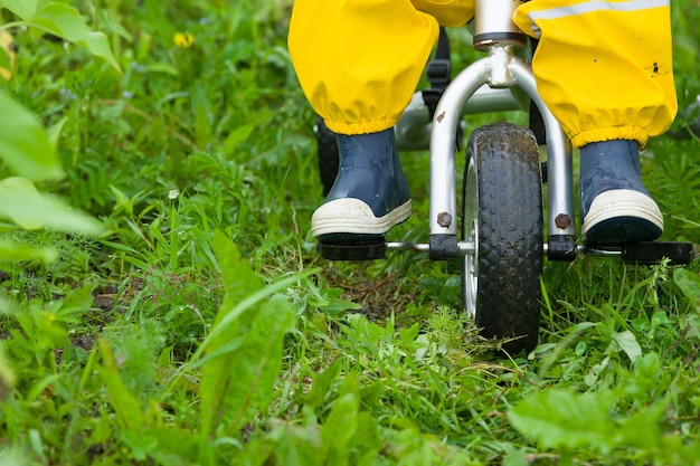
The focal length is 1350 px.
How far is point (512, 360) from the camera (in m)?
1.220
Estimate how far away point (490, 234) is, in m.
1.202
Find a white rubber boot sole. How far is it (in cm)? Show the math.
Location: (355, 218)
Endpoints: (311, 220), (409, 216)
Apparent span = √((409 - 311)² + (220 - 216)²) = 98 px
Actual span ≈ 9.4 cm
Distance = focal length · actual span / apparent span = 1350 · 9.4 / 98 = 129.5 cm
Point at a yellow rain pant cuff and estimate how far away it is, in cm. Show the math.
Location: (361, 125)
Endpoints: (329, 127), (397, 122)
Apparent span = √((397 - 329)² + (127 - 122)²) = 68 px
Actual span ≈ 6.8 cm
Distance = focal length · actual span / apparent span = 1350 · 6.8 / 68 = 135.0 cm
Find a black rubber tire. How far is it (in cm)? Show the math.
Location: (502, 235)
Endpoints: (500, 123), (509, 353)
Apparent span = √((509 - 500)² + (353 - 123)²) = 230 px
Actual span ≈ 20.6 cm
Distance = focal length · actual span / apparent span = 1350 · 20.6 / 230 = 120.9 cm
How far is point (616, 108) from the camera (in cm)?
125.5
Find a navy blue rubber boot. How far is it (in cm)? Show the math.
Location: (363, 191)
Endpoints: (341, 243), (390, 129)
Apparent span = √((390 - 341)² + (243 - 129)²) = 124 px
Actual span ≈ 12.1 cm
Distance = focal length · actual span / apparent span = 1350 · 12.1 / 124 = 131.7 cm
